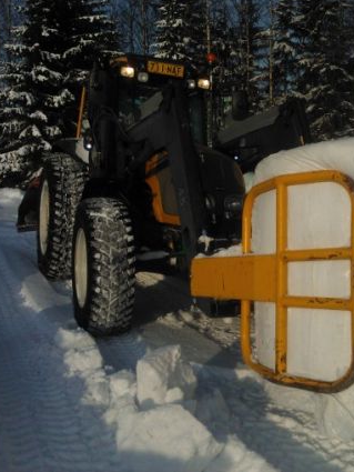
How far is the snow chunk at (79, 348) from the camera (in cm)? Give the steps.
Opposite edges: (58, 329), (102, 368)
Real size ≈ 37.6 cm
Size in the image = sqrt((102 - 58)^2 + (368 - 329)^2) = 59 px
Focal length ≈ 550 px
Depth = focal length * real size / size in the image = 550 * 37.6 / 59 = 350.5 cm
